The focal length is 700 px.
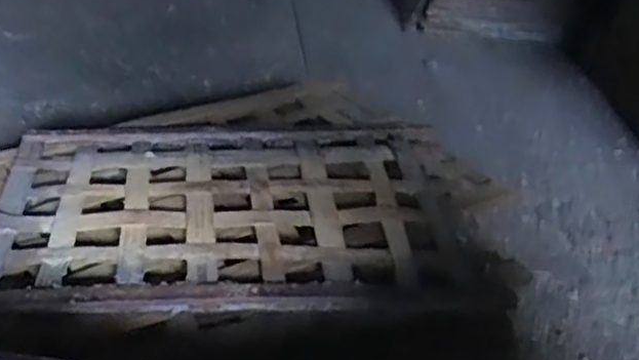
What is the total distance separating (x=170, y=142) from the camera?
854 millimetres

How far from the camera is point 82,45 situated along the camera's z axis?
4.699ft

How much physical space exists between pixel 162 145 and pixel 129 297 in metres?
0.288

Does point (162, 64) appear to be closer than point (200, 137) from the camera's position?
No

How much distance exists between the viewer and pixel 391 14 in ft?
5.618

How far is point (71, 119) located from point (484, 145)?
69.7 cm

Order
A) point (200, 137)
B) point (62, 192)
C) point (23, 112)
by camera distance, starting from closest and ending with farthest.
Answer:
point (62, 192), point (200, 137), point (23, 112)

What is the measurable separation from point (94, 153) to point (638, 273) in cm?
71.1

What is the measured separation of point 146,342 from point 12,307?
0.124 m

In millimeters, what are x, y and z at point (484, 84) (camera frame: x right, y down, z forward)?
(297, -172, 1321)

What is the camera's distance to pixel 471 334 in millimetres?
671

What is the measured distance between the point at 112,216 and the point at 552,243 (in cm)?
59.8

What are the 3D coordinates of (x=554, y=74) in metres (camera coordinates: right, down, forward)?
(0.421, -0.189, 1.330)

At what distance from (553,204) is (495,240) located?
0.264 meters

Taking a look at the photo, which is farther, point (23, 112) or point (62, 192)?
point (23, 112)

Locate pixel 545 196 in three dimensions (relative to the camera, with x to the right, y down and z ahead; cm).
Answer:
(34.1, 2.6, 110.9)

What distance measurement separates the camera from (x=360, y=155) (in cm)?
86.1

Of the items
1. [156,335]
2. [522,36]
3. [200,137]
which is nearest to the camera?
[156,335]

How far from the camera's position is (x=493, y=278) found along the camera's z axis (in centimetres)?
71.4

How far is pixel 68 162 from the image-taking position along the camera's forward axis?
2.614ft

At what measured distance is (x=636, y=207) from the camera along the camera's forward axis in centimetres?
108.3

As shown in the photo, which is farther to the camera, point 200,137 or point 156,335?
point 200,137

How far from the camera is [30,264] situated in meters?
0.645
